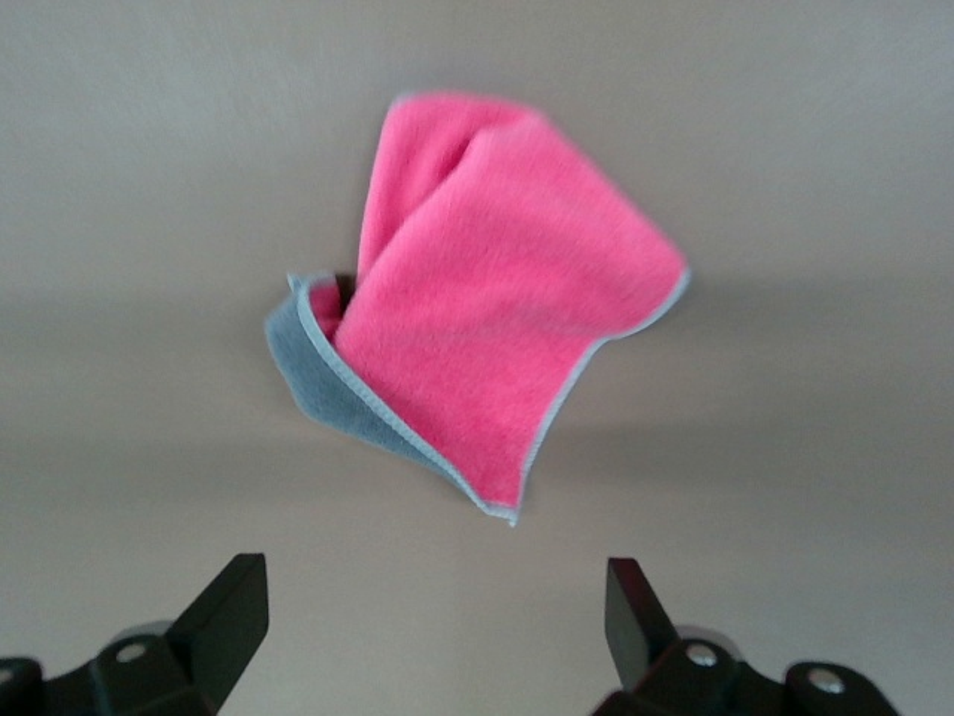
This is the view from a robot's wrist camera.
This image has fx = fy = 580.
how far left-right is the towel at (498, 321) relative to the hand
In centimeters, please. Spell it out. two centimetres to the right
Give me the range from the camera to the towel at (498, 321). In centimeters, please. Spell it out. twenty-eight centimetres
